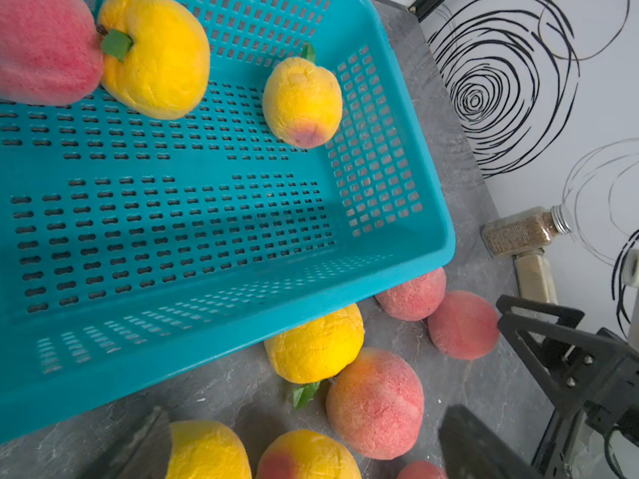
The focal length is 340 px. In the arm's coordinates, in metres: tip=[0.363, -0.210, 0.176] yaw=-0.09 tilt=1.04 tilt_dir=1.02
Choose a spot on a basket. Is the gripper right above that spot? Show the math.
Basket: pixel (56, 253)
Spot straight below the gripper: (149, 401)
Error right in the image ≈ -0.068 m
Error up in the image ≈ 0.079 m
Image right, in the arm's axes = (cos(yaw), sin(yaw)) = (cos(-0.09), sin(-0.09)) = (0.996, -0.090)
Image up, in the arm's axes = (-sin(yaw), cos(yaw)) = (0.090, 0.996)
Move = error right * image right + error up * image up = -0.068 * (0.996, -0.090) + 0.079 * (0.090, 0.996) = (-0.061, 0.085) m
Goal = tip + move = (0.363, -0.210) + (-0.061, 0.085) = (0.302, -0.125) m
Distance to move = sqrt((-0.061)^2 + 0.085^2) = 0.105 m
Lined up (within 0.02 m)? 0.105 >= 0.02, so no
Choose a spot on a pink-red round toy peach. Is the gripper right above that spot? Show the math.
Pink-red round toy peach: pixel (464, 333)
Spot straight below the gripper: (149, 401)
Error right in the image ≈ 0.301 m
Error up in the image ≈ 0.056 m
Image right, in the arm's axes = (cos(yaw), sin(yaw)) = (cos(-0.09), sin(-0.09)) = (0.996, -0.090)
Image up, in the arm's axes = (-sin(yaw), cos(yaw)) = (0.090, 0.996)
Move = error right * image right + error up * image up = 0.301 * (0.996, -0.090) + 0.056 * (0.090, 0.996) = (0.305, 0.029) m
Goal = tip + move = (0.363, -0.210) + (0.305, 0.029) = (0.668, -0.181) m
Distance to move = sqrt(0.305^2 + 0.029^2) = 0.306 m
Lined up (within 0.02 m)? 0.306 >= 0.02, so no
